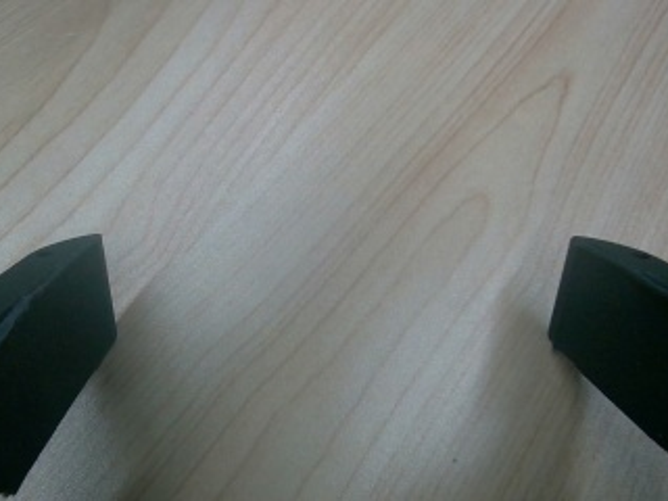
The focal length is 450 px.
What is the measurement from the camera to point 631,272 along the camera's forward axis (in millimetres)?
85

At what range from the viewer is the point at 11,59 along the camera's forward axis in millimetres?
153

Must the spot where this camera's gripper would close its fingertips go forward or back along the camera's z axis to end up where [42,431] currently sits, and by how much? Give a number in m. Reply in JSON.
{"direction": "back", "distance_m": 0.046}

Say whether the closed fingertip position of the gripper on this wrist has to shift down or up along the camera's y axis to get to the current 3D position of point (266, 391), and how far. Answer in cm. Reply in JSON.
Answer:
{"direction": "down", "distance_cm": 3.7}

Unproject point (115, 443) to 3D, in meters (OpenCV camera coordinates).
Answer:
(-0.058, 0.051, 0.115)

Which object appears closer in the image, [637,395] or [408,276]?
[637,395]

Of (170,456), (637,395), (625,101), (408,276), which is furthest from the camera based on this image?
(625,101)

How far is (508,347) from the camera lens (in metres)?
0.13

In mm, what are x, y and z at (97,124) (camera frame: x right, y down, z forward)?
(-80, -43, 147)

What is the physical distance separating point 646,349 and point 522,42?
0.433 feet

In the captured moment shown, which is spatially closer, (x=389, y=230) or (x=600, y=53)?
(x=389, y=230)

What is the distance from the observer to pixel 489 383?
5.10 inches

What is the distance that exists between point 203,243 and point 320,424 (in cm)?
6.3

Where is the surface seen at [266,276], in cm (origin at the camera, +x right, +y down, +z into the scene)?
(-2.0, 0.8, 13.4)

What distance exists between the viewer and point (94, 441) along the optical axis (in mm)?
115

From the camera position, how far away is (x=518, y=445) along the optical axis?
12.4 cm

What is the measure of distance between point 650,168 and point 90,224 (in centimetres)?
18.2

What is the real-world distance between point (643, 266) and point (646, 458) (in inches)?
2.73

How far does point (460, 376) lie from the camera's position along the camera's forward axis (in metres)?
0.13

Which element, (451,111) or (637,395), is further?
(451,111)

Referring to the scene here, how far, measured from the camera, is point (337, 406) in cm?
12.4

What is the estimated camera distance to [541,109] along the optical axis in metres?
0.16

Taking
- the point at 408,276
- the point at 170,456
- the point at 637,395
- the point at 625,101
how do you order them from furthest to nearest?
the point at 625,101, the point at 408,276, the point at 170,456, the point at 637,395

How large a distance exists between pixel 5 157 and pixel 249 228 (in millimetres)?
85

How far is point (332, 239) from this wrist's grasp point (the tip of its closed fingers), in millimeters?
29

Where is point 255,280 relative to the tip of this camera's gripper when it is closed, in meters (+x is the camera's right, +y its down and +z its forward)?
(-0.023, 0.007, 0.022)
